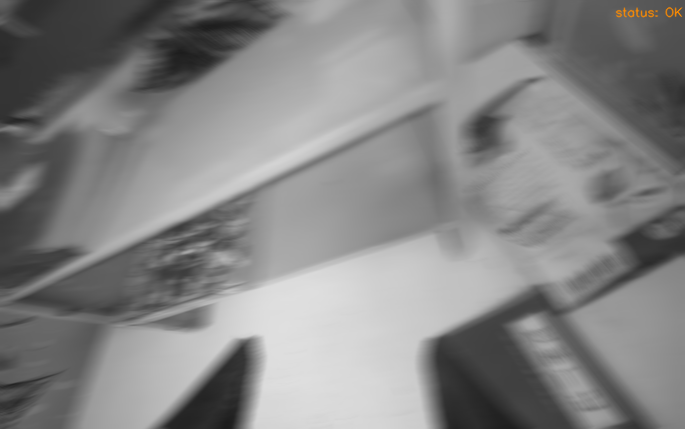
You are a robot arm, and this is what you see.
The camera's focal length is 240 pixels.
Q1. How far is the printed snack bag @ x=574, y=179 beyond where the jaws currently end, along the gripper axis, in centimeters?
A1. approximately 19.1 cm

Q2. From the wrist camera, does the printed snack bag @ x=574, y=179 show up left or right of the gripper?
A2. right

